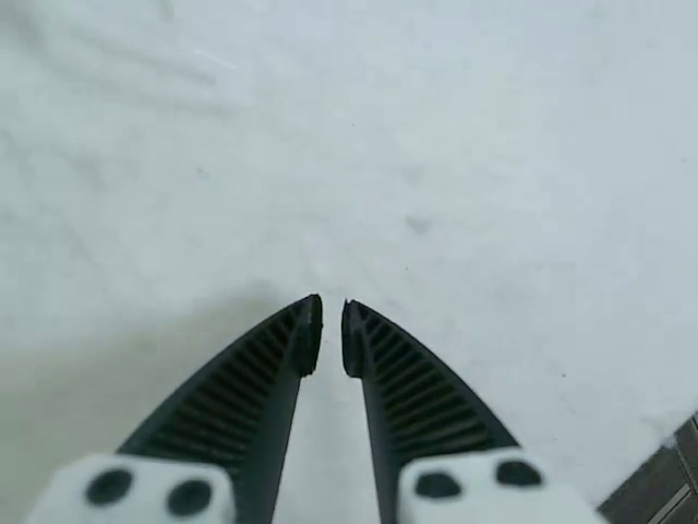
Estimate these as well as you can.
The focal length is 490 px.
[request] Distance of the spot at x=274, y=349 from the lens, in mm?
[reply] 116
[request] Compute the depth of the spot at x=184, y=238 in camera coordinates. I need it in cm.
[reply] 16.4
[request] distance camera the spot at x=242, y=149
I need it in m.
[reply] 0.171
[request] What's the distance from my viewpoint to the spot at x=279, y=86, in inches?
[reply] 6.9
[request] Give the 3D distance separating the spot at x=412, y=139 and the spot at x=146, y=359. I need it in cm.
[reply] 12.3
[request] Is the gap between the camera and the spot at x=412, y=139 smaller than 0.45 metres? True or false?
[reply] true
